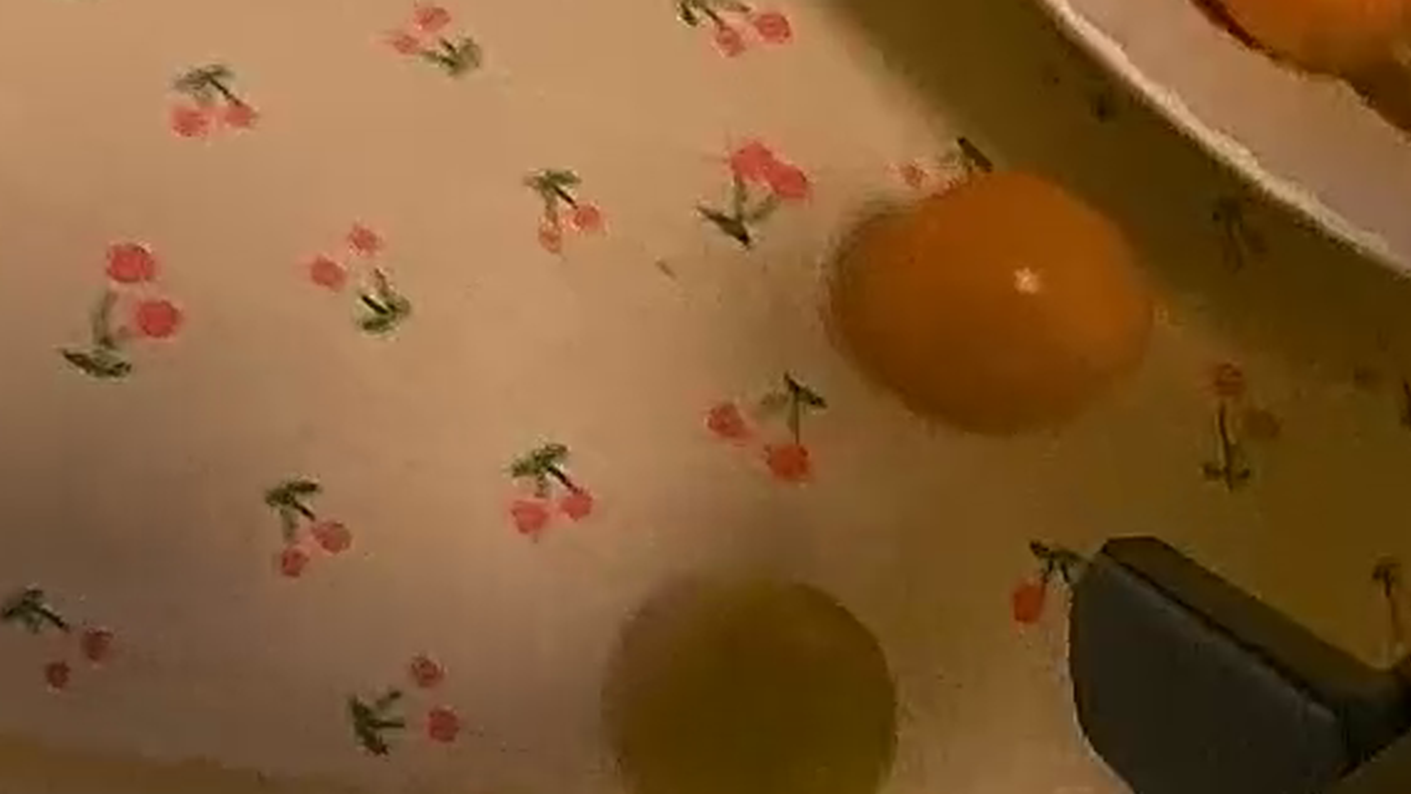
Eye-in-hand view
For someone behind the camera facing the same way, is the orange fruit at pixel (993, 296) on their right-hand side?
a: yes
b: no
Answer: a
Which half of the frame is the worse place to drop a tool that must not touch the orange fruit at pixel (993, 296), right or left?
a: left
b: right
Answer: b
